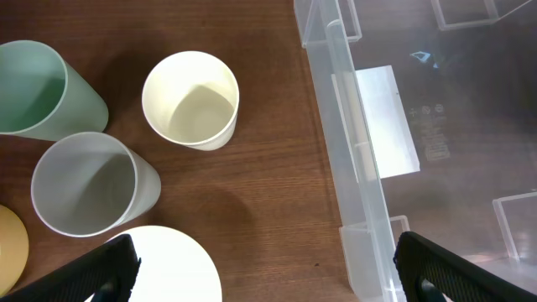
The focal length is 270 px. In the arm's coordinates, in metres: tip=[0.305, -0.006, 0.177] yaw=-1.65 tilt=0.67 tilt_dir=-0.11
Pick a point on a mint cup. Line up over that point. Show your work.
Mint cup: pixel (38, 108)
Spot straight below the gripper: (263, 223)
Error right in the image ~ -0.225 m
Error up in the image ~ 0.108 m
Image right, in the arm's axes = (cos(yaw), sin(yaw)) = (cos(-1.65), sin(-1.65)) = (-0.079, -0.997)
Image up, in the arm's axes = (-sin(yaw), cos(yaw)) = (0.997, -0.079)
Move = error right * image right + error up * image up = -0.225 * (-0.079, -0.997) + 0.108 * (0.997, -0.079) = (0.125, 0.216) m
Target = tip + move = (0.305, -0.006) + (0.125, 0.216) = (0.430, 0.210) m
Length of the move = sqrt(0.125**2 + 0.216**2) = 0.250 m
Already lined up (within 0.02 m)? 0.250 >= 0.02, so no
